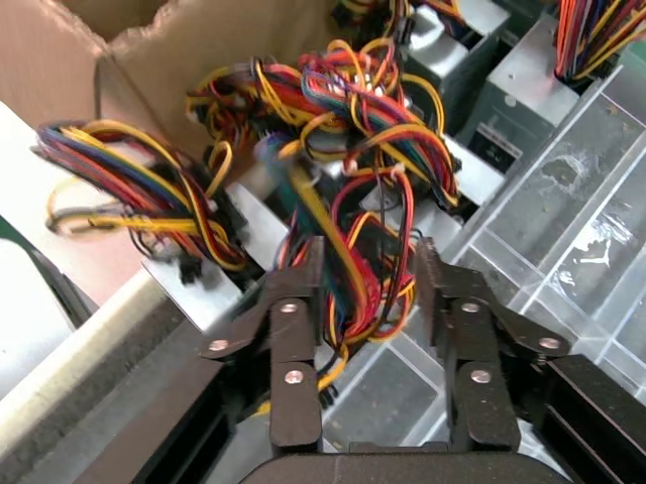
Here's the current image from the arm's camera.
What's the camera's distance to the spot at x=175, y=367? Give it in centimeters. 40.5
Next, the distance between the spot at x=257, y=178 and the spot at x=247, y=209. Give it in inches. 3.3
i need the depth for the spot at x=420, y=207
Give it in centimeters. 29.3
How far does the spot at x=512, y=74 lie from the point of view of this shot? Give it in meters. 0.322
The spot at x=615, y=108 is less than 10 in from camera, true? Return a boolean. false
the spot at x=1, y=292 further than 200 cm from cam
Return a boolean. false
